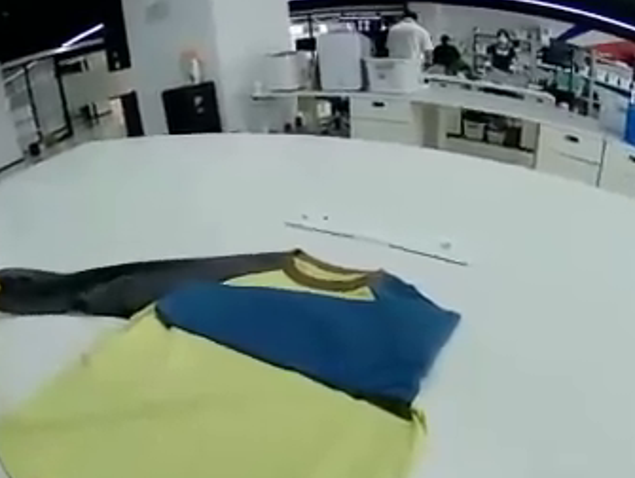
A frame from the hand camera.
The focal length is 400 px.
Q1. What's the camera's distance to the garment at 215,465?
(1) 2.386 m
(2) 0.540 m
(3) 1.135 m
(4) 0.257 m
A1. 4

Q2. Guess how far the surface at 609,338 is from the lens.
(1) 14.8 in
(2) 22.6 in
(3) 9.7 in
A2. 1

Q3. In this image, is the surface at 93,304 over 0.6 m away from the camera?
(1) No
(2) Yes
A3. 1

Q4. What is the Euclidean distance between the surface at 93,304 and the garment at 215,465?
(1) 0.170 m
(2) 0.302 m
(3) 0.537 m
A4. 2

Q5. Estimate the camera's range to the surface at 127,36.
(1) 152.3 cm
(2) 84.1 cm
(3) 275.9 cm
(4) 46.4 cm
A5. 3

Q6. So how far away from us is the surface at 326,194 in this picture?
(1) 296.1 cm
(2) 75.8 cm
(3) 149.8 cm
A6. 2

